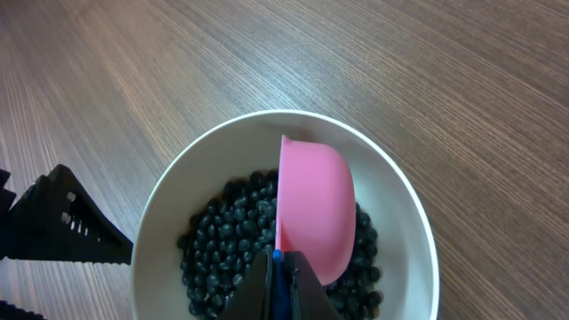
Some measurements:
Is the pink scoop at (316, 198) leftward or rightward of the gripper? Hmm, right.
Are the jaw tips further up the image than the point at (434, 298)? Yes.
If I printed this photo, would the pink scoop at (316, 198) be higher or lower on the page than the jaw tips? In the photo, the pink scoop at (316, 198) appears higher than the jaw tips.
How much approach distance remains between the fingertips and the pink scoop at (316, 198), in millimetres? Looks like 32 millimetres.
